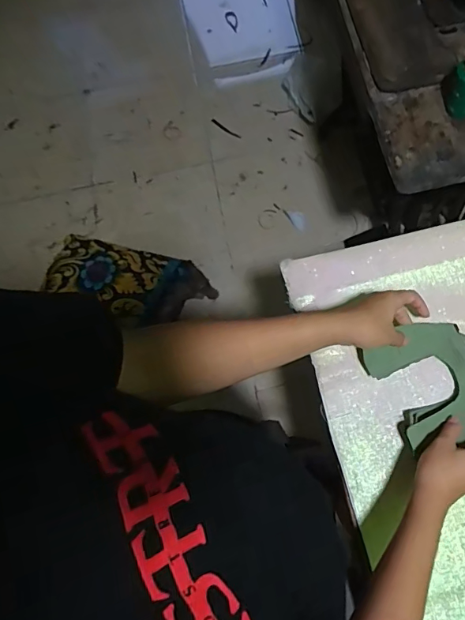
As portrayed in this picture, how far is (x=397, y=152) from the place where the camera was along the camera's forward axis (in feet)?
2.082

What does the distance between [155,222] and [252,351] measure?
1.221 meters

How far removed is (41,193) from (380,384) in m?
1.480

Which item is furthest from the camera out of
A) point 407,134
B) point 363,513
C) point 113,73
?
point 113,73

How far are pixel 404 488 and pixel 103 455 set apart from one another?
0.401 m

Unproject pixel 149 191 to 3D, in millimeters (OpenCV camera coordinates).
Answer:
(-221, -395, 1633)

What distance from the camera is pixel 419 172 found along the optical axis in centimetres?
62.2

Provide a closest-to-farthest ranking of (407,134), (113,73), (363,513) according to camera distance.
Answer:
1. (363,513)
2. (407,134)
3. (113,73)

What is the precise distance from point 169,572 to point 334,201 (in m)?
1.386

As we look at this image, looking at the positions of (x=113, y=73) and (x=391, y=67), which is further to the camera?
(x=113, y=73)

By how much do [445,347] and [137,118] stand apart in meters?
1.543

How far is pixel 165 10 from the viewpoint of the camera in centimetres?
169.3

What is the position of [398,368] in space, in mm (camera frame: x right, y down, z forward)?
(220, 74, 536)

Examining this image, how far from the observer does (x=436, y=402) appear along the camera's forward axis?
51.1 cm

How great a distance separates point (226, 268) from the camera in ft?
4.841

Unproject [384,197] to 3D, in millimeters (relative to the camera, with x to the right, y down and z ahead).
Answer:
(376, -266, 1001)

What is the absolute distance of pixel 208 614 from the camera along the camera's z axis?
20.3cm

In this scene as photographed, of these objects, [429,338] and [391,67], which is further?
[391,67]

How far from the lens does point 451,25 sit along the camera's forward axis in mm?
664

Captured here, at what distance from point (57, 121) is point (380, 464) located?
1687mm

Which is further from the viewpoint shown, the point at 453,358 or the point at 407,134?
the point at 407,134

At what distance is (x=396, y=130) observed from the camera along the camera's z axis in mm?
655

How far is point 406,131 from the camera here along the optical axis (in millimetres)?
651
